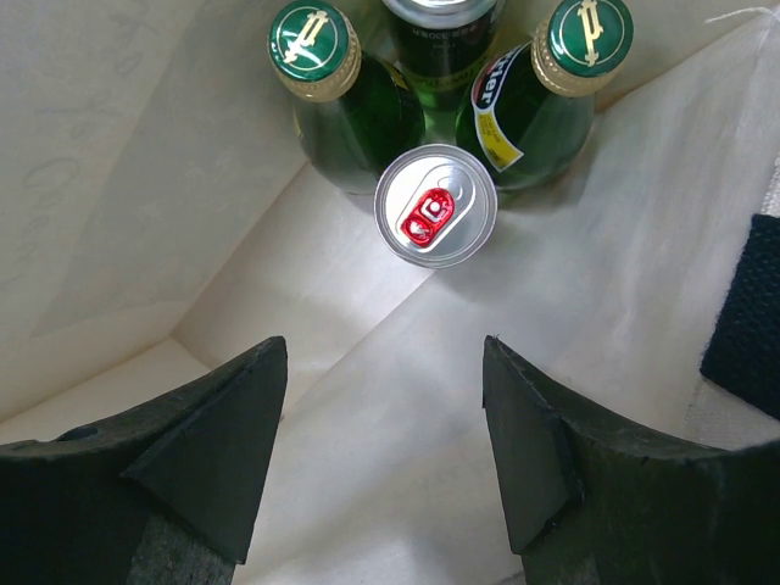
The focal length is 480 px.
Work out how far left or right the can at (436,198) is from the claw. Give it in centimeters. 2.0 centimeters right.
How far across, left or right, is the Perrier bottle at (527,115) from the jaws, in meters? Probably 0.056 meters right.
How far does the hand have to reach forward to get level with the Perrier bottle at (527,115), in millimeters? Approximately 95 millimeters.
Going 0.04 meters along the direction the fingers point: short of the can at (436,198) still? yes
